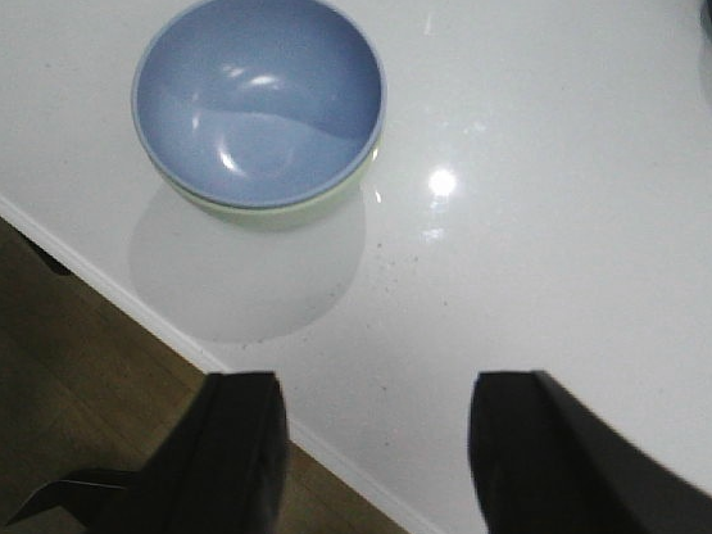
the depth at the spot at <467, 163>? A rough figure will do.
Estimated at 40cm.
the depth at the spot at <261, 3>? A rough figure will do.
Estimated at 36cm.
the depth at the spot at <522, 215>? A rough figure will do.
Estimated at 39cm.
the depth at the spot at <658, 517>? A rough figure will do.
Estimated at 7cm.
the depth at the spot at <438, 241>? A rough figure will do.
Estimated at 38cm.
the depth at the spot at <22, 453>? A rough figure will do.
Estimated at 115cm.
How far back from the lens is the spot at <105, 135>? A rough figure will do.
Somewhere near 41cm.
